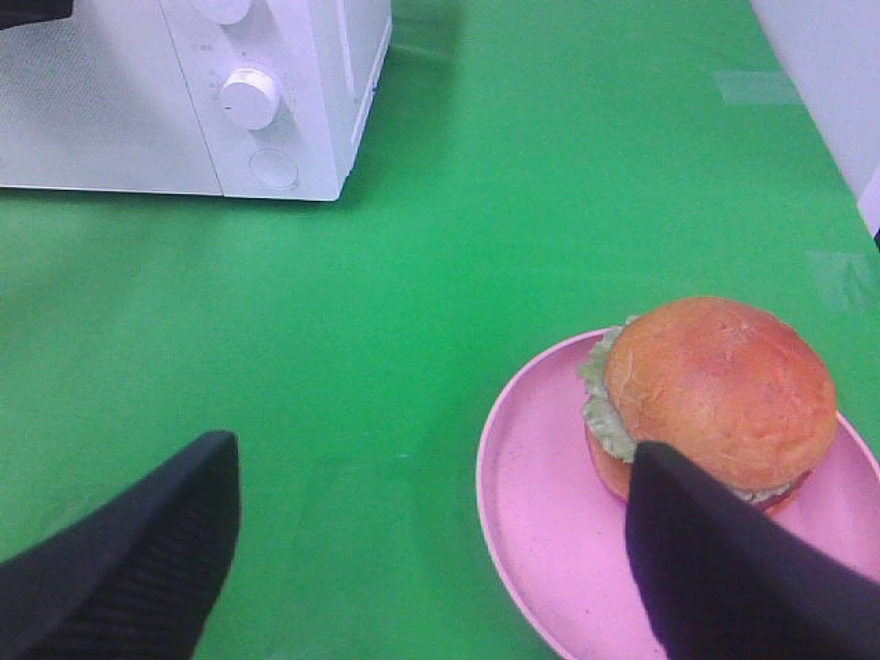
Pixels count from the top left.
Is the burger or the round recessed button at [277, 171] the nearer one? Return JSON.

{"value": "burger"}

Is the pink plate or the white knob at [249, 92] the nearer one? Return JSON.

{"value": "pink plate"}

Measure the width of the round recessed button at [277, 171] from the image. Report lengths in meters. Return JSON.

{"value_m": 0.034}

